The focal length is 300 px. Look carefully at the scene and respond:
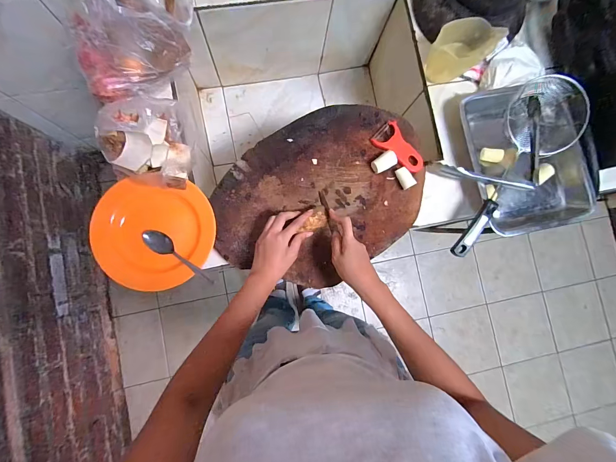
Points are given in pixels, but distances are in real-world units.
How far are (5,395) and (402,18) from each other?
135.1cm

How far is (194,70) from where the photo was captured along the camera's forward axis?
2.813ft

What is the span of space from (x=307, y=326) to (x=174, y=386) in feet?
0.714

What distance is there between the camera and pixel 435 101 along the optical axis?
645 mm

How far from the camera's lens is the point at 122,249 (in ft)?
1.758

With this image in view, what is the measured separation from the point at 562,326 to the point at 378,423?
170.0 cm

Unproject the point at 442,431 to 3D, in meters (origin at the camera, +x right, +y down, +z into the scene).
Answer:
(0.096, 0.143, 0.212)

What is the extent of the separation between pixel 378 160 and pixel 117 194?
19.03 inches

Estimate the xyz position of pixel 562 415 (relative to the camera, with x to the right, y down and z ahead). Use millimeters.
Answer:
(1168, 846, 1360)

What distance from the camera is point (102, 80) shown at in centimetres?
52.0

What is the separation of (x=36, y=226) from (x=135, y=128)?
29.67 inches

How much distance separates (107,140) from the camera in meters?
0.486

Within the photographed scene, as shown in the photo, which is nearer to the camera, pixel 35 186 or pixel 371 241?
pixel 371 241

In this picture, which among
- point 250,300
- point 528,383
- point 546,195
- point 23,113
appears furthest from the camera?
point 528,383

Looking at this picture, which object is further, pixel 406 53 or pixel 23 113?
pixel 23 113

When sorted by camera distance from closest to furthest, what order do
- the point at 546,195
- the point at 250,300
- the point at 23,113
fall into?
the point at 250,300
the point at 546,195
the point at 23,113

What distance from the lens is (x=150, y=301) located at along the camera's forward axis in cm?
122.8

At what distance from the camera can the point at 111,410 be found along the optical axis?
1109mm

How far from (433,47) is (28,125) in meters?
1.209

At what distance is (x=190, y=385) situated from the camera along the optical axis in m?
0.368

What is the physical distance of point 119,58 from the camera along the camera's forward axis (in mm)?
506

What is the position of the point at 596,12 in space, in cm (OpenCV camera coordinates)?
(56.9, -43.1, 58.5)
